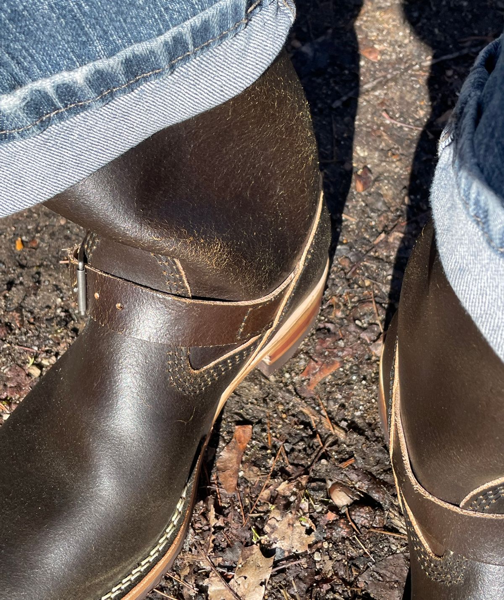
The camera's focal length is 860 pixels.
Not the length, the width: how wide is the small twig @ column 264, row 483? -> 0.1 in
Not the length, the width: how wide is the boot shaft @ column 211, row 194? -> 4.6 in
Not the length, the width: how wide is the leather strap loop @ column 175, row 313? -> 1.0 in
